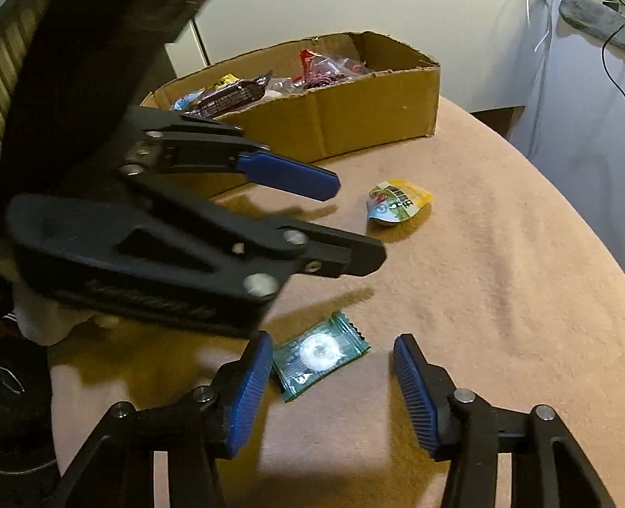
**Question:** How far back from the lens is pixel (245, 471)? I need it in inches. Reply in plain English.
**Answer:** In camera coordinates, pixel (245, 471) has a depth of 4.0 inches.

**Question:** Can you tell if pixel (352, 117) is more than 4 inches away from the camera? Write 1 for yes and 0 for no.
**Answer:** 1

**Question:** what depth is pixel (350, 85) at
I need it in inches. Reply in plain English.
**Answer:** The distance between the lens and pixel (350, 85) is 6.4 inches.

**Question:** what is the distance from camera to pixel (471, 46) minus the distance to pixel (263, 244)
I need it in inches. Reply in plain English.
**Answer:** Taking pixel (263, 244) as the reference, pixel (471, 46) is farther away by 10.4 inches.

